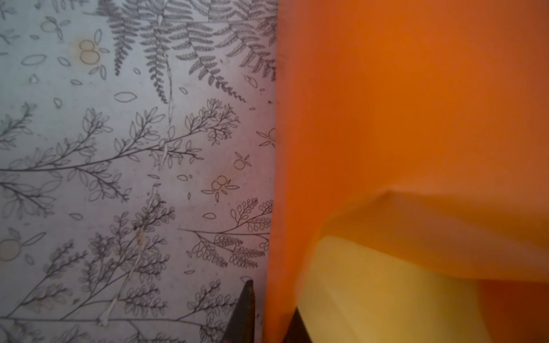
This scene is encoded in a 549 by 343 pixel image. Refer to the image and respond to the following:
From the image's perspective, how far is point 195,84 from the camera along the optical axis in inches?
4.35

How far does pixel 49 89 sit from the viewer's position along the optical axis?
0.318ft

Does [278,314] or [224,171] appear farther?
[224,171]

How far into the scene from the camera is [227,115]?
0.366ft

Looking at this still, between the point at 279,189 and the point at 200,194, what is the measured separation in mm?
43

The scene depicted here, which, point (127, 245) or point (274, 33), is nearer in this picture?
point (127, 245)

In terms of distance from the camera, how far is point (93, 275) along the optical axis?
0.294 ft

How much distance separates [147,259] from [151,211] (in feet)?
0.071

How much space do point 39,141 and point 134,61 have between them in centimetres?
5.9

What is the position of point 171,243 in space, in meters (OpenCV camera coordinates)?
(-0.048, 0.030, 0.097)

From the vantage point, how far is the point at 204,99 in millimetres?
110

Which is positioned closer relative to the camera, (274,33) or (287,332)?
(287,332)

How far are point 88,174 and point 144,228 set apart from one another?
37 millimetres

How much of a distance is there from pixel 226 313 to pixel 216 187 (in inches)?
2.36

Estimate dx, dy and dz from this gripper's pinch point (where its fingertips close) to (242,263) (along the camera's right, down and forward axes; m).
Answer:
(-0.012, -0.010, 0.007)

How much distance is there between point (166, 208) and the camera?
0.099 meters

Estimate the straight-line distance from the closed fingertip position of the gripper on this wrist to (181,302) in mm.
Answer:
41

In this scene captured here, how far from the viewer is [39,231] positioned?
88mm

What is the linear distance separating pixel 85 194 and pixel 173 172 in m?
0.041

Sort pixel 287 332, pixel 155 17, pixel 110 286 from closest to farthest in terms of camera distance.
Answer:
1. pixel 287 332
2. pixel 110 286
3. pixel 155 17

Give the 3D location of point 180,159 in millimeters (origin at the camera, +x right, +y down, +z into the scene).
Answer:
(-46, -10, 104)

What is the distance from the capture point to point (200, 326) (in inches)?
3.70

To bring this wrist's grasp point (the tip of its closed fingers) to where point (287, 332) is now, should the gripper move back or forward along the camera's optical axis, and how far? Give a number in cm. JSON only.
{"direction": "back", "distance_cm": 3.1}

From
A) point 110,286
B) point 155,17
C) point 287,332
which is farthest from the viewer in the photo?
point 155,17

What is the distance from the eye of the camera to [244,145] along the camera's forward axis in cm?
11.1

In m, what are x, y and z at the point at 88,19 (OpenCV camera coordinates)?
(-0.097, -0.082, 0.105)
